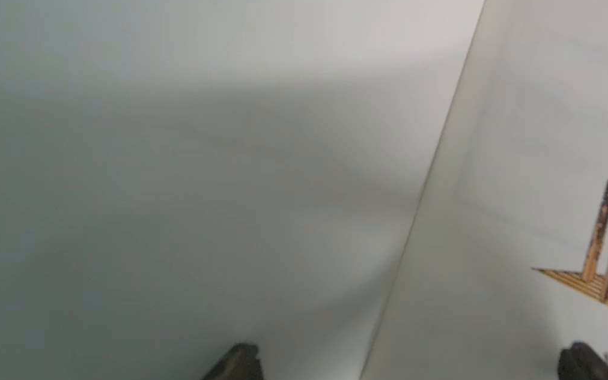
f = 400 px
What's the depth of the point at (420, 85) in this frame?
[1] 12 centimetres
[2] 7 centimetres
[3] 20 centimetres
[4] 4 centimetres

[1]

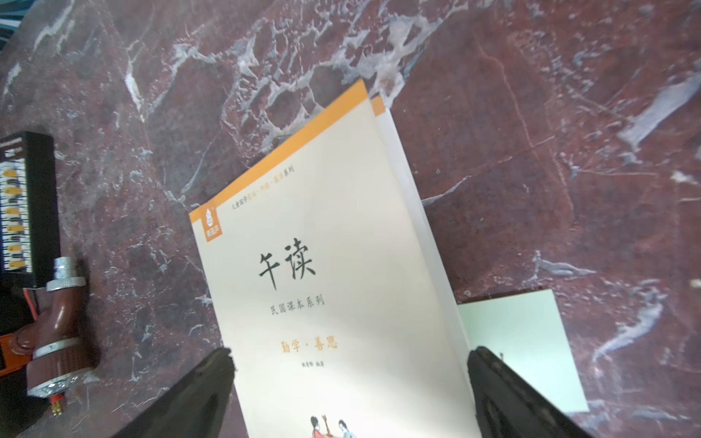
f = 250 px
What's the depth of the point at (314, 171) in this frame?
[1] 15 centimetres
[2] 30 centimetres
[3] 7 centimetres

[1]

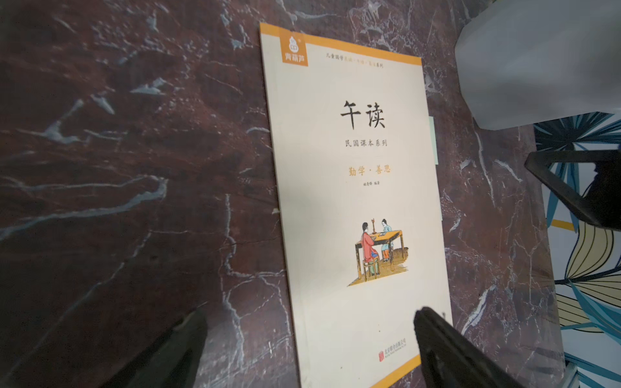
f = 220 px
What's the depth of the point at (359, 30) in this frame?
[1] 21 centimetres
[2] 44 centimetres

[1]

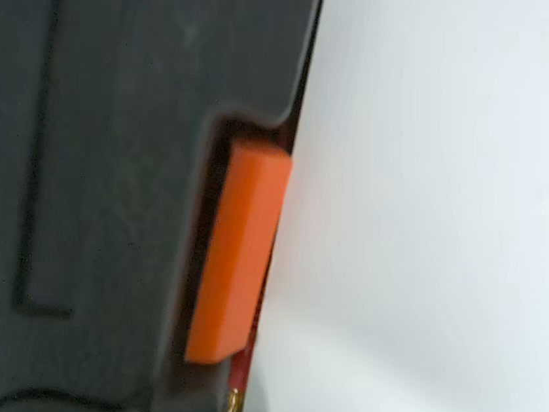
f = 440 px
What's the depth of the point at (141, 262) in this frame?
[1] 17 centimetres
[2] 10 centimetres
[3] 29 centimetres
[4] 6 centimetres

[4]

